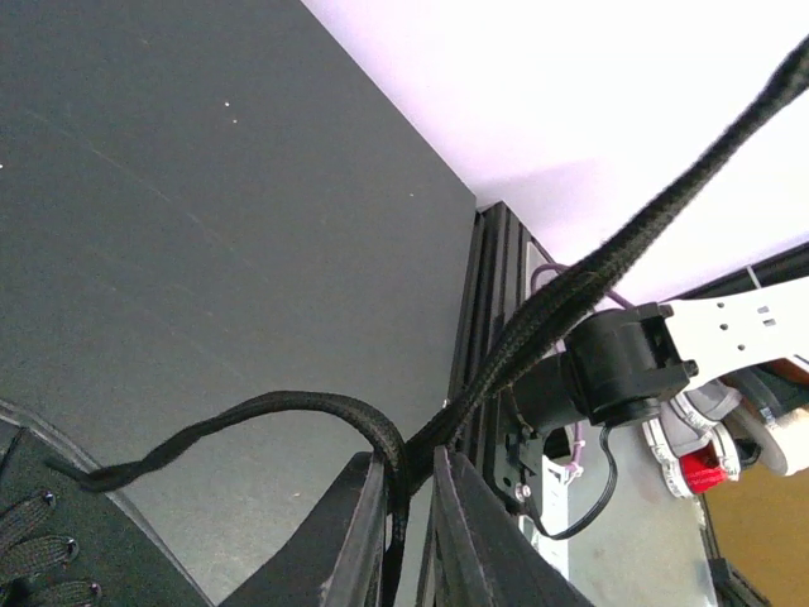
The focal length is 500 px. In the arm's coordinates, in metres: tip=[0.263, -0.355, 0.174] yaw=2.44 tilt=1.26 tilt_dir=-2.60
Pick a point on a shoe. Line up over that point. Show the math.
Shoe: pixel (77, 546)
Going straight down, the gripper lands at: (142, 569)
Error right in the image ≈ -0.023 m
Error up in the image ≈ 0.003 m
Image right, in the arm's axes = (cos(yaw), sin(yaw)) = (cos(2.44), sin(2.44)) = (-0.764, 0.645)
Image up, in the arm's axes = (-sin(yaw), cos(yaw)) = (-0.645, -0.764)
Move = error right × image right + error up × image up = -0.023 × (-0.764, 0.645) + 0.003 × (-0.645, -0.764) = (0.016, -0.017) m
New position = tip + move = (0.263, -0.355) + (0.016, -0.017) = (0.279, -0.372) m
Distance to move = √(0.016² + (-0.017)²) = 0.023 m
Lined up before the move (within 0.02 m)? 0.023 ≥ 0.02, so no
